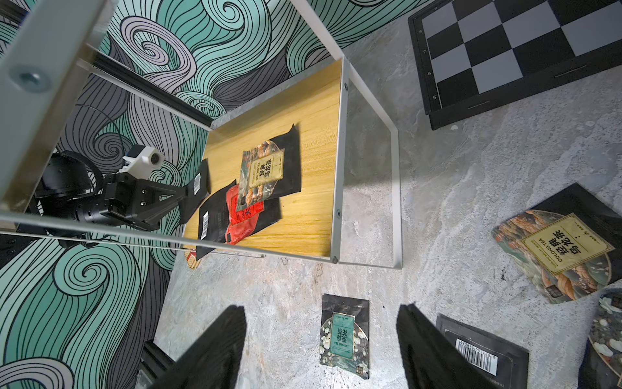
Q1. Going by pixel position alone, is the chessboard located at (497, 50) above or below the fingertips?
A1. above

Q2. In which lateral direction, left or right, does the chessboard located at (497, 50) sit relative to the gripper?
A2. right

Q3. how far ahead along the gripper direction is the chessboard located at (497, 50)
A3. 9.3 in

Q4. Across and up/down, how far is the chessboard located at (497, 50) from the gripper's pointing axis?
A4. right: 8.3 in, up: 4.4 in

